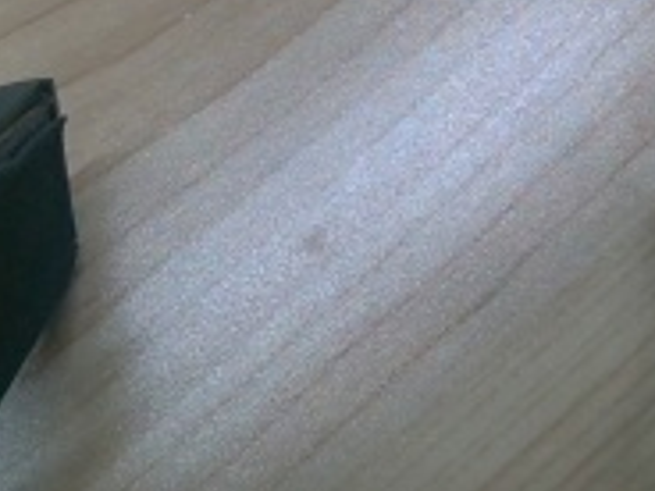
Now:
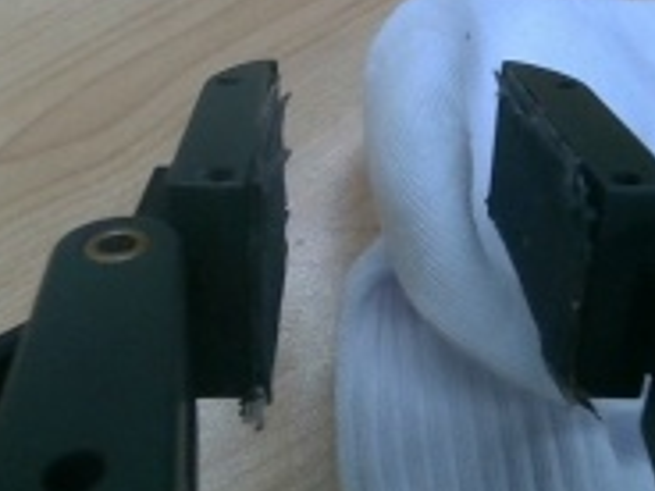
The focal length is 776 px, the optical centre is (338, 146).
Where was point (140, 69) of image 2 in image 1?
out of view
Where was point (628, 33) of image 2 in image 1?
out of view
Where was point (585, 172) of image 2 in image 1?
on the gripper
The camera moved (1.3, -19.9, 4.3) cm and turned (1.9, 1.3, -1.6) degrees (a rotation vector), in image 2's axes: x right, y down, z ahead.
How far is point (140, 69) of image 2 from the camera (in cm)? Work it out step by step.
Same point in image 1: out of view, so can't triangulate
Depth ~ 16.9 cm
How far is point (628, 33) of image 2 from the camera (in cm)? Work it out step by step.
Same point in image 1: out of view, so can't triangulate
Depth ~ 17.2 cm
